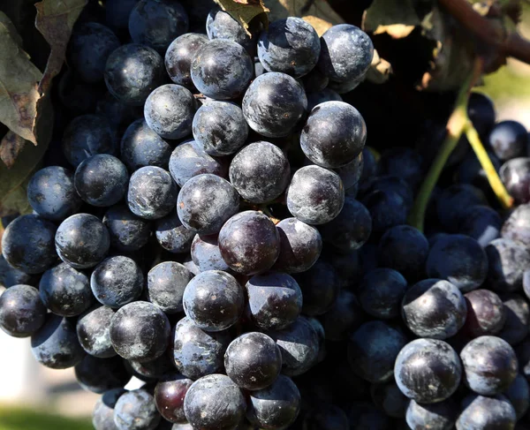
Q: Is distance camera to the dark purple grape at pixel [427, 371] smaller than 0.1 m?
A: no
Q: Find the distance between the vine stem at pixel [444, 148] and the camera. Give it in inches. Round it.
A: 10 in
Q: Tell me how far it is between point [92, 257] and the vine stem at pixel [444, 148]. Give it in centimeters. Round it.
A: 10 cm
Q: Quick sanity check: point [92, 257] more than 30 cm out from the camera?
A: no
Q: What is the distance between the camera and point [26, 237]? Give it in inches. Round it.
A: 8 in
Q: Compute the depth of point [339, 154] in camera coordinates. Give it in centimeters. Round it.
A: 19 cm
